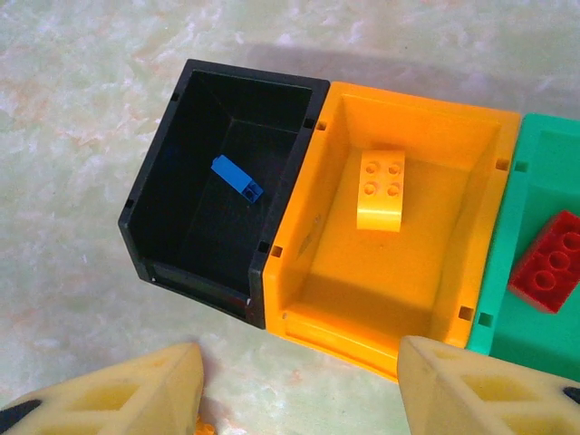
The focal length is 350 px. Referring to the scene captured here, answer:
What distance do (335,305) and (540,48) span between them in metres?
0.27

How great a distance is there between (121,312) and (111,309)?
1.3 cm

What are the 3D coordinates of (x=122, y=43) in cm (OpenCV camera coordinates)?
(-20.0, -20.6, 41.2)

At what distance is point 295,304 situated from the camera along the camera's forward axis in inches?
10.73

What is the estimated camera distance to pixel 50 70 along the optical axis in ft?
1.42

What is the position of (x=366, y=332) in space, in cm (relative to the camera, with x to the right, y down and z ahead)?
(5.3, 8.1, 25.1)

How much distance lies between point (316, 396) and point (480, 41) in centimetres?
32.9

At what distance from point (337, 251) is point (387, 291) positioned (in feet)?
0.16

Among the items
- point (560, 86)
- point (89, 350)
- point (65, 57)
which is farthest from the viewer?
point (65, 57)

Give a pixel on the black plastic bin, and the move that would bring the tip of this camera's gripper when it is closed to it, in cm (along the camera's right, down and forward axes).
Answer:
(146, 208), offset (-11.4, -4.4, 17.8)

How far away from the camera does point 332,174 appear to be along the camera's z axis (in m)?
0.27

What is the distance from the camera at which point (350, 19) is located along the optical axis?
343 millimetres

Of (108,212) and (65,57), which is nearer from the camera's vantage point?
(108,212)

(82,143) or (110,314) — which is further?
(82,143)

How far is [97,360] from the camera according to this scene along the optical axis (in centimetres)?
32.5

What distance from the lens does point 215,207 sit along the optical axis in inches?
12.91

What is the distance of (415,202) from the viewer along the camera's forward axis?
28.4 cm

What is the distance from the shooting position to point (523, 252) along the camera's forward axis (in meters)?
0.26
